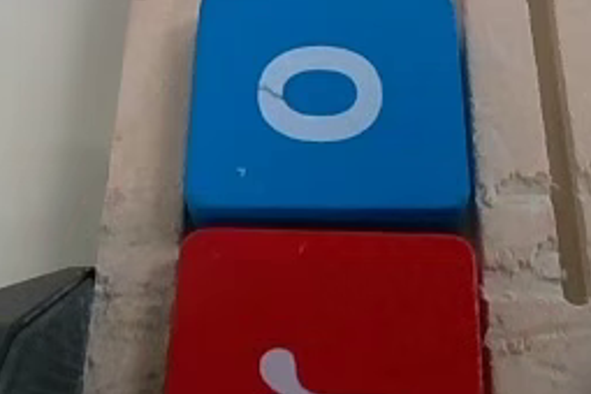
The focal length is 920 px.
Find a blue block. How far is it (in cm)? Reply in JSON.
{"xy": [325, 100], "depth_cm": 10.4}
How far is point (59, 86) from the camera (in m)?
0.131
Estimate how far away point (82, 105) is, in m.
0.129
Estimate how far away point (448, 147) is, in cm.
10.1
